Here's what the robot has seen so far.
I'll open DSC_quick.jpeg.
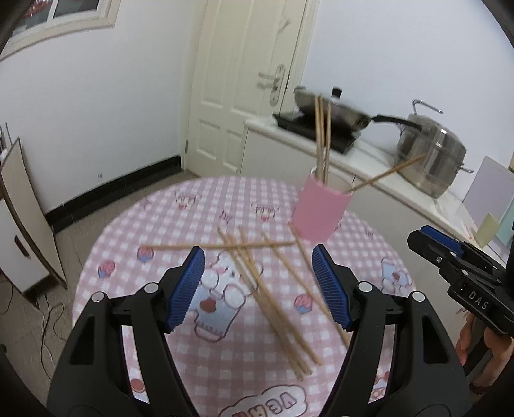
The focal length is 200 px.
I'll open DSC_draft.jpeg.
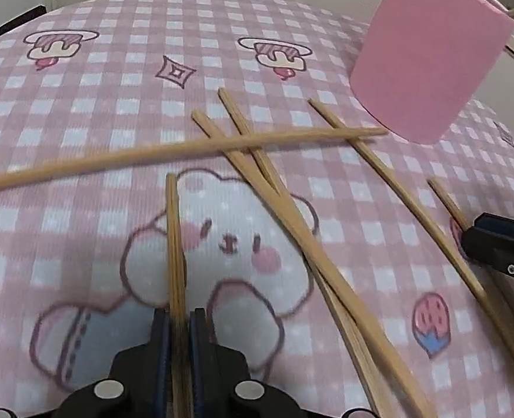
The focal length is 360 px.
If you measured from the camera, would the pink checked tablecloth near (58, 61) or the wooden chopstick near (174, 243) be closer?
The wooden chopstick.

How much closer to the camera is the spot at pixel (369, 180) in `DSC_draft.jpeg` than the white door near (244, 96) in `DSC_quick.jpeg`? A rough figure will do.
956 mm.

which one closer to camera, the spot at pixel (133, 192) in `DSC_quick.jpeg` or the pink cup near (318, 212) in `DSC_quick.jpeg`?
The pink cup near (318, 212) in `DSC_quick.jpeg`.

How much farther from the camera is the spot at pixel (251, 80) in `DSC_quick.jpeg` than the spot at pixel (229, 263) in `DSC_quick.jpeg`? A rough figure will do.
799 mm.

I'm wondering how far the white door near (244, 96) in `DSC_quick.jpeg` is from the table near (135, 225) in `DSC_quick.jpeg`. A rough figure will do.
1113 mm.

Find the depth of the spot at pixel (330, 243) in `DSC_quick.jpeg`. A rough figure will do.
336 mm.

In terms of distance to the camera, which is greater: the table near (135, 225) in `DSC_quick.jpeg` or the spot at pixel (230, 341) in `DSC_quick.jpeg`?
The table near (135, 225) in `DSC_quick.jpeg`.

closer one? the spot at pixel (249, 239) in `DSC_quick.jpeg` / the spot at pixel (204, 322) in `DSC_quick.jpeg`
The spot at pixel (204, 322) in `DSC_quick.jpeg`.

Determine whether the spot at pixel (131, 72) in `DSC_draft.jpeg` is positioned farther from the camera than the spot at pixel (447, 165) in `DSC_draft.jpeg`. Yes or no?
No.

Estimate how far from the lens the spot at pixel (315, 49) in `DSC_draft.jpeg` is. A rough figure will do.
257 mm.

